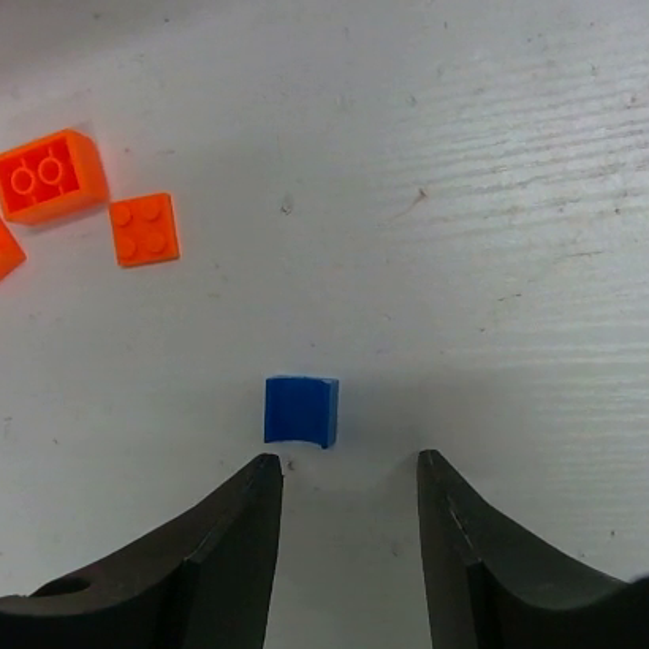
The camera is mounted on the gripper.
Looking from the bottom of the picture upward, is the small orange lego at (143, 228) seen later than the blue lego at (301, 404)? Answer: Yes
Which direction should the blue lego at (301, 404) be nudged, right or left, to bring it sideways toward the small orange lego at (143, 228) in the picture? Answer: Left
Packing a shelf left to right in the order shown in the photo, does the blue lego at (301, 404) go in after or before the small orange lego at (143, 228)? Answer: After
